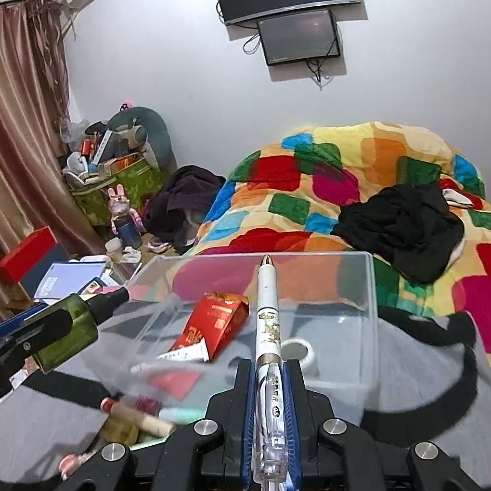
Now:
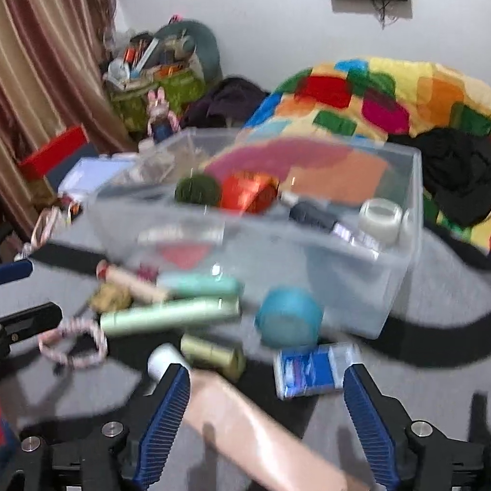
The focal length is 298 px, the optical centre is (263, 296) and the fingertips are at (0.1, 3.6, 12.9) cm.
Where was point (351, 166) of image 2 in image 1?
[310, 275]
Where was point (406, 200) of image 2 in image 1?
[363, 301]
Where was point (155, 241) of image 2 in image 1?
[147, 373]
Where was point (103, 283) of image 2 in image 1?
[108, 415]
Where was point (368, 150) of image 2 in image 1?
[323, 259]
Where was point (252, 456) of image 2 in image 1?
out of view
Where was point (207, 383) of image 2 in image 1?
out of view
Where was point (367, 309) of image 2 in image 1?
[344, 407]
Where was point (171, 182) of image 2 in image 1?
[149, 308]
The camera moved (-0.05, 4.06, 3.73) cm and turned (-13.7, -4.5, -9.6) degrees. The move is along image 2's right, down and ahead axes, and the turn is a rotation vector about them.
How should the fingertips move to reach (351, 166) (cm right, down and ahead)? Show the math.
Same point in image 1: (310, 275)
Lens distortion: too large to triangulate
Depth ≈ 25.7 cm
Right of the camera ≈ 8.4 cm
Down from the camera ≈ -12.4 cm
From the fingertips = (right, down, depth) − fingertips = (8.4, -12.4, 25.7) − (0.1, 3.6, 12.9) = (8.3, -16.0, 12.8) cm
Between the fingers? no
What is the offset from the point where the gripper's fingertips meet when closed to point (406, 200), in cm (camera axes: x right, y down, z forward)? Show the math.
Same point in image 1: (363, 301)
Lens distortion: too large to triangulate
Depth ≈ 25.3 cm
Right of the camera ≈ 13.8 cm
Down from the camera ≈ -9.2 cm
From the fingertips = (right, down, depth) − fingertips = (13.8, -9.2, 25.3) − (0.1, 3.6, 12.9) = (13.7, -12.8, 12.4) cm
Between the fingers? no
